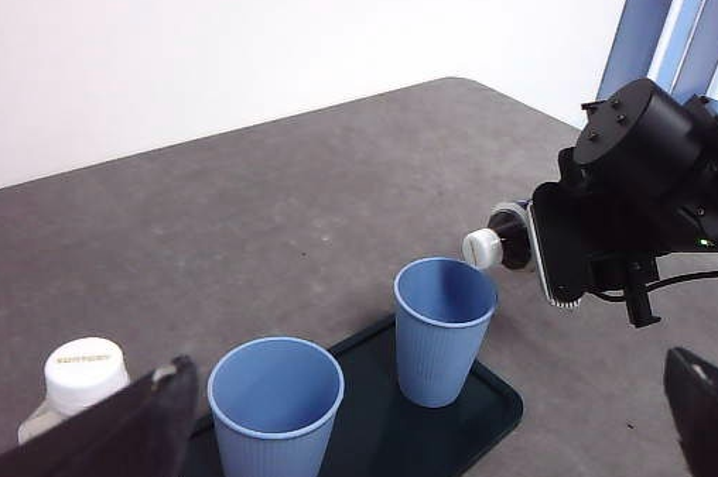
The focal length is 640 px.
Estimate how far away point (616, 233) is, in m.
0.442
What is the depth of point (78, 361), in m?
0.275
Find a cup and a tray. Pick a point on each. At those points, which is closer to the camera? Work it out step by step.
Cup: pixel (276, 388), depth ~ 44.9 cm
Tray: pixel (396, 455), depth ~ 50.7 cm
Comparison: 44.9 < 50.7
Closer to the camera: cup
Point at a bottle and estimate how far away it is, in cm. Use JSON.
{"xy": [85, 370], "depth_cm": 27.2}
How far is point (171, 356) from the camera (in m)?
0.561
